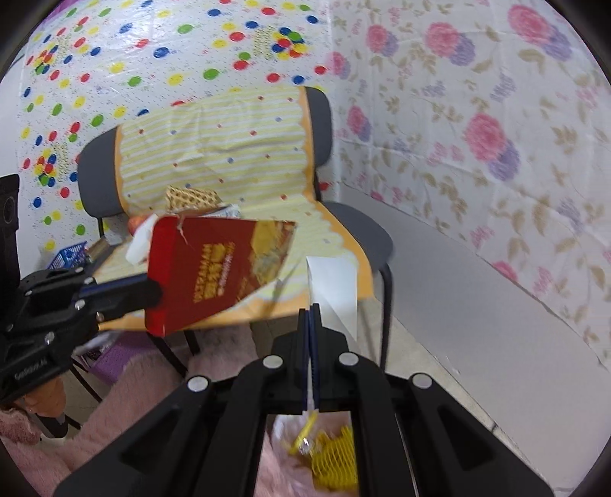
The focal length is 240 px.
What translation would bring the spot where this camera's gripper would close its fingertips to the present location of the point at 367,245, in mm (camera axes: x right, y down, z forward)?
(105, -58, 261)

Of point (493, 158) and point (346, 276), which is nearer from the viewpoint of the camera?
point (346, 276)

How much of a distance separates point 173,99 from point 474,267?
99.8cm

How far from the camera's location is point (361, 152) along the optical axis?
75.8 cm

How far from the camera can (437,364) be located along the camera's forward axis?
0.638 metres

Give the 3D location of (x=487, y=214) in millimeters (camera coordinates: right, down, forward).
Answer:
(402, -97, 399)

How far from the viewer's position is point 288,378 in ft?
0.244

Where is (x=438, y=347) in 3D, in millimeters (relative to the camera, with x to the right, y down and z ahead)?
(434, 289, 639)

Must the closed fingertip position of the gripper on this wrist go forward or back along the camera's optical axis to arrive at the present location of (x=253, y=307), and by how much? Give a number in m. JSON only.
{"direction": "forward", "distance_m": 0.194}

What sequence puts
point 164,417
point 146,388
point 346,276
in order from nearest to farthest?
point 164,417
point 346,276
point 146,388

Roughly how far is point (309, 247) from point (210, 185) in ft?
1.172

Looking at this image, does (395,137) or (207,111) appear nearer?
(207,111)

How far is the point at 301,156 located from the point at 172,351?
555 mm

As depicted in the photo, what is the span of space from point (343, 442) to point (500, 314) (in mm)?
458

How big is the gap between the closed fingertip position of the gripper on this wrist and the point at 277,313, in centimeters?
20.4

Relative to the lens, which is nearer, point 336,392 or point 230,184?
point 336,392

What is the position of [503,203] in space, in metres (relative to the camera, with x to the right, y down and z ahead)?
(0.413, -0.113, 0.351)

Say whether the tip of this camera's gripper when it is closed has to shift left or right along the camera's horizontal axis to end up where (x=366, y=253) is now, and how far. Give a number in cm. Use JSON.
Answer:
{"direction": "right", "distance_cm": 9.9}

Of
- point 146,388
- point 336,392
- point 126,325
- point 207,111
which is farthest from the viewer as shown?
point 207,111

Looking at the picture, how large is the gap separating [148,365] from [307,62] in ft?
3.377

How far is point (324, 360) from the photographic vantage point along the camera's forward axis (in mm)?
82

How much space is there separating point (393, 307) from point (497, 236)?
1.689ft

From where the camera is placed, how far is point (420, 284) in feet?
2.204

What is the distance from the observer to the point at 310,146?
1.920 ft

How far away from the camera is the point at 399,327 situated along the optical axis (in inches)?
31.47

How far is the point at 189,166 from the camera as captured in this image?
0.531m

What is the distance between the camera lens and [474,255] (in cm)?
45.9
